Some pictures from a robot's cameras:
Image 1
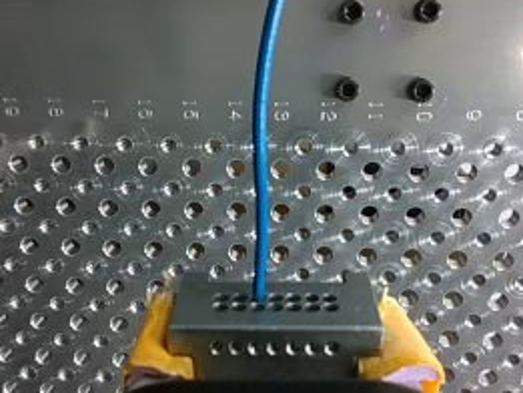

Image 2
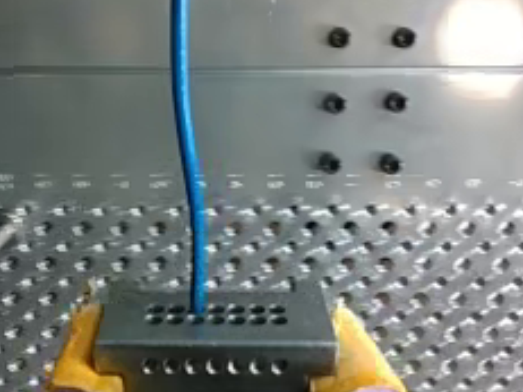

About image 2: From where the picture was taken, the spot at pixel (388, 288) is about 0.370 m away.
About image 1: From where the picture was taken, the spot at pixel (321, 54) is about 0.253 m away.
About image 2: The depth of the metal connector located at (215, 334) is 0.115 m.
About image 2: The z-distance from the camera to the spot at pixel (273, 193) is 0.353 m.
